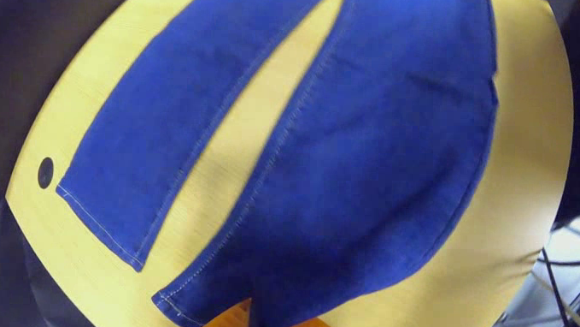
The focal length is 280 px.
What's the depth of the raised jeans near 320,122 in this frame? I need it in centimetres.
24.6

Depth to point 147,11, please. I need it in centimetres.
37.4

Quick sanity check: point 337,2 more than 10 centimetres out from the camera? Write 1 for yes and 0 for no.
1

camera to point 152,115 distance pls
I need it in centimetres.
29.4

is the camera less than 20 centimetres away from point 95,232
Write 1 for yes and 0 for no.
0

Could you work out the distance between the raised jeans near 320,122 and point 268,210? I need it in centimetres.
10.1

